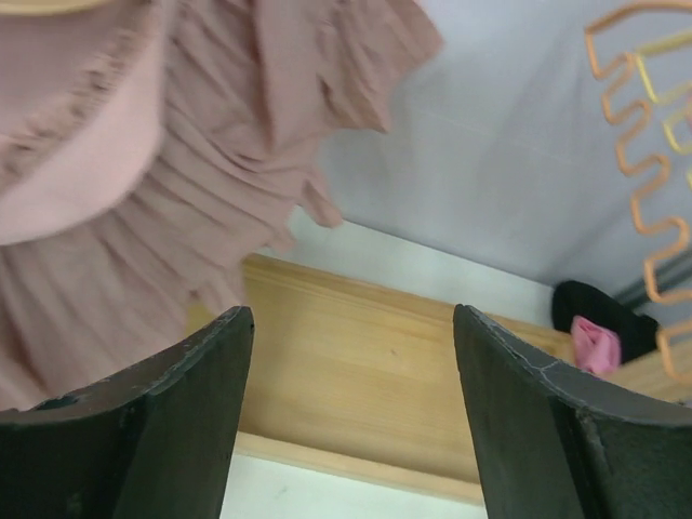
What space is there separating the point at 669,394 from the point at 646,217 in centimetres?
27.6

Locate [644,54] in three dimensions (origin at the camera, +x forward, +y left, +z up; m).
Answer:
(0.434, -0.284, 0.195)

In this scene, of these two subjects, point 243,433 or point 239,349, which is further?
point 243,433

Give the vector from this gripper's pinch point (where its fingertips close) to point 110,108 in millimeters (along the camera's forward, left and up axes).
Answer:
(71, 112, 88)

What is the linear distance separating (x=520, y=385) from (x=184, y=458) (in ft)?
0.219

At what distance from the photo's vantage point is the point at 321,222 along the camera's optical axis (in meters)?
0.459

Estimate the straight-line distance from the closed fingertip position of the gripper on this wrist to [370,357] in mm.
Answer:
489

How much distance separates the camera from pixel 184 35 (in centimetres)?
25.6

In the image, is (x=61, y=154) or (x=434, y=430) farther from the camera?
(x=434, y=430)

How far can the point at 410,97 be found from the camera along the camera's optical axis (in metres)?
0.533

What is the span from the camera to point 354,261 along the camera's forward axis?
0.703 meters

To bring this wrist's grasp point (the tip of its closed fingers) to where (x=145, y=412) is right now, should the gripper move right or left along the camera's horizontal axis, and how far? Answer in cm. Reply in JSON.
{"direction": "left", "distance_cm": 3.4}

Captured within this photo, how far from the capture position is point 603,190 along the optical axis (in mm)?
575

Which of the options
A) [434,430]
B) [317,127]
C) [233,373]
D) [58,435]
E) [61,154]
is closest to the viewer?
[58,435]

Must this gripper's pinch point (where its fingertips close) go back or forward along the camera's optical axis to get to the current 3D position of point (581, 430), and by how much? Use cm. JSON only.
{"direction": "back", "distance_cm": 8.5}

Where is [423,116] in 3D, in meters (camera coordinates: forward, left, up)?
(0.549, -0.092, 0.169)

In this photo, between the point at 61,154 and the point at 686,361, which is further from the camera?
the point at 686,361

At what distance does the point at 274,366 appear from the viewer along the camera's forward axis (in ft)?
1.957

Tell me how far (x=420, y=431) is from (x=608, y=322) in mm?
309

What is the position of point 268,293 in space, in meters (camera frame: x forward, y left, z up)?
(0.645, 0.106, -0.047)

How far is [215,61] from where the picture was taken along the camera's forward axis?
11.05 inches

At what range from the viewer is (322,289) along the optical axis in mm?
657

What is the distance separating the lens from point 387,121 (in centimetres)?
44.5

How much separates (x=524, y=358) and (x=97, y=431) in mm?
78

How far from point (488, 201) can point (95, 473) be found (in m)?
0.627

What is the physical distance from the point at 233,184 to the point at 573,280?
0.569 m

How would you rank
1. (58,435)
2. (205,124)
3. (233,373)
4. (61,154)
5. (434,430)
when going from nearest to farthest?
(58,435) → (233,373) → (61,154) → (205,124) → (434,430)
